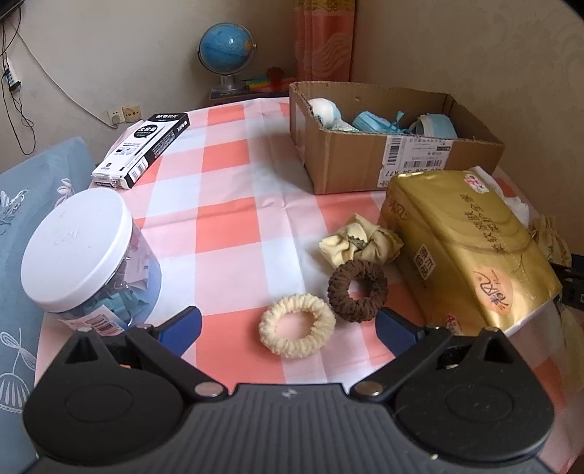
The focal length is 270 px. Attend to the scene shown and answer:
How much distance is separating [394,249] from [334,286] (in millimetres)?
55

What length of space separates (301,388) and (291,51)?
4.172 ft

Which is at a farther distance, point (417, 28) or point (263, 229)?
point (417, 28)

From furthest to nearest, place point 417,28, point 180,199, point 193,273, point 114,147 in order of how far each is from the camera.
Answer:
1. point 417,28
2. point 114,147
3. point 180,199
4. point 193,273

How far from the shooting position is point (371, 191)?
25.6cm

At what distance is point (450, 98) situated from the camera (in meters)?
0.290

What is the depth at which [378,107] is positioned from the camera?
30.7 cm

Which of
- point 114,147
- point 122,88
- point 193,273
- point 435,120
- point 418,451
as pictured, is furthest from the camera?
point 122,88

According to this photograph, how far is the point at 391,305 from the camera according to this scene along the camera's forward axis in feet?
0.597

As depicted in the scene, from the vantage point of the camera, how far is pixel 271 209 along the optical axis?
242 mm

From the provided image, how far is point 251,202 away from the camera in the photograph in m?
0.249

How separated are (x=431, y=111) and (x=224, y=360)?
390mm

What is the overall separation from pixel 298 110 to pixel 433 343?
256 mm

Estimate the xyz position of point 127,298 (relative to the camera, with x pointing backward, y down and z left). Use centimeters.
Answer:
(-15.5, 3.5, 10.7)

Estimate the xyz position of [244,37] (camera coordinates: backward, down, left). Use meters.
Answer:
(-0.763, -0.757, 0.162)

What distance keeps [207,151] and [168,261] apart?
16.2 cm

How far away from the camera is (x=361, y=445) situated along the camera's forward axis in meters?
0.042

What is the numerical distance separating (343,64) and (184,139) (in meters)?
0.644

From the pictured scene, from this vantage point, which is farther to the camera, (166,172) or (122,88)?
(122,88)

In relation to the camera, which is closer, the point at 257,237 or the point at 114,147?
the point at 257,237

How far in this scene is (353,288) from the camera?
18.7 cm

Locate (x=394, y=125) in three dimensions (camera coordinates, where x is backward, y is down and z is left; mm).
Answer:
(-279, -140, -123)

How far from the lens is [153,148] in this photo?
0.293m
